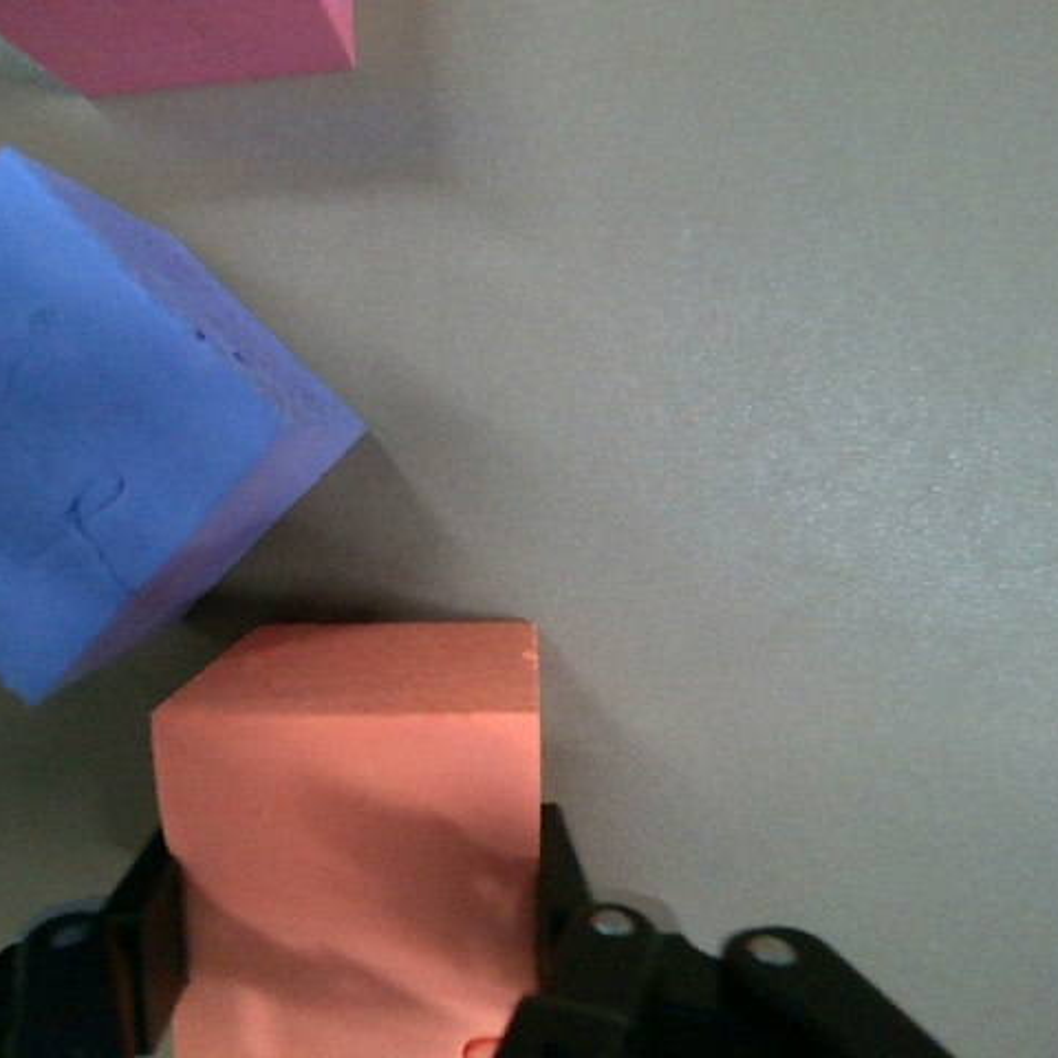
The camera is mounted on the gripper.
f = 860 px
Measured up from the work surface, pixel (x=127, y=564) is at 6 centimeters.
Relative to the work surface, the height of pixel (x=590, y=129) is 0 centimeters.
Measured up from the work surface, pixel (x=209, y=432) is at 6 centimeters.
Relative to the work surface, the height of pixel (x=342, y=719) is 6 centimeters.
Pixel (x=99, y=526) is 6 centimeters above the work surface.
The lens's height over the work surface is 18 centimeters.
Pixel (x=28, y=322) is 6 centimeters above the work surface.
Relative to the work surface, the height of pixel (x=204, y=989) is 6 centimeters.
